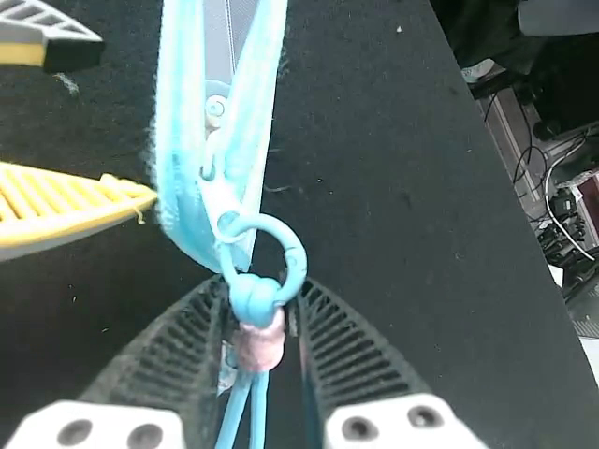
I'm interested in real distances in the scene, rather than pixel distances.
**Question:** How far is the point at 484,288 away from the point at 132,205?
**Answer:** 38 cm

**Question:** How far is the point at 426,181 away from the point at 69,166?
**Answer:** 30 cm

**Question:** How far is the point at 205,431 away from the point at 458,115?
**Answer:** 42 cm

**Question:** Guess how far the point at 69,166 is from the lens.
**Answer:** 28 cm

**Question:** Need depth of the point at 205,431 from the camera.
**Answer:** 8 cm

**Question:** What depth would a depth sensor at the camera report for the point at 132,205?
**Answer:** 11 cm

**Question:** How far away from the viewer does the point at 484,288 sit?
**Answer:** 40 cm

